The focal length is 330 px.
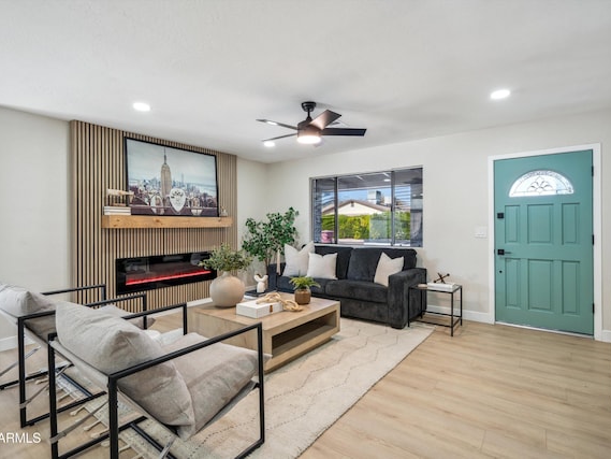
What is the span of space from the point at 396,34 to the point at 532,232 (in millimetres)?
3059

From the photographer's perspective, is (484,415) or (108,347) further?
(484,415)

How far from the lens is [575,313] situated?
3744 millimetres

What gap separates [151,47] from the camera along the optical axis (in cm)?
233

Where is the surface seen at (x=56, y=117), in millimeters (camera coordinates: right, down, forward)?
(-2856, -1280, 3821)

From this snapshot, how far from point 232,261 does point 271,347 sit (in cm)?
91

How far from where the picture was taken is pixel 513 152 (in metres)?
4.06

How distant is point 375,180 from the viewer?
535cm

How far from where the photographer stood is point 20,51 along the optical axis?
92.7 inches

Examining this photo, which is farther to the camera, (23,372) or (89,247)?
(89,247)

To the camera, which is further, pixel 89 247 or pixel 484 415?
pixel 89 247

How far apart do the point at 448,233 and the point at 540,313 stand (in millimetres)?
1402

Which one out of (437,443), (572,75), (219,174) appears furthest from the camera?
(219,174)

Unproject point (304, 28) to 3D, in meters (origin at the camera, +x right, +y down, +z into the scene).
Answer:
(-0.01, -1.27, 2.11)

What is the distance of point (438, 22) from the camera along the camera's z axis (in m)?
2.04

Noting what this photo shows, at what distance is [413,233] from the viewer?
196 inches

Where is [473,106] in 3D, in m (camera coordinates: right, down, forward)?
(1.76, -1.28, 3.47)

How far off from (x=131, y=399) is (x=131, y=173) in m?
3.72

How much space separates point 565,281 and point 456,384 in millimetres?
2190

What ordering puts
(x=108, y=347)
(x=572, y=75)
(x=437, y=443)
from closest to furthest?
1. (x=108, y=347)
2. (x=437, y=443)
3. (x=572, y=75)

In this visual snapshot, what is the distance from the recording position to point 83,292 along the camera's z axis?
13.1 ft

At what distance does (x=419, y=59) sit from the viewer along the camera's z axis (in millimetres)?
2502

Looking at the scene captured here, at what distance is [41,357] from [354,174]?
461 cm
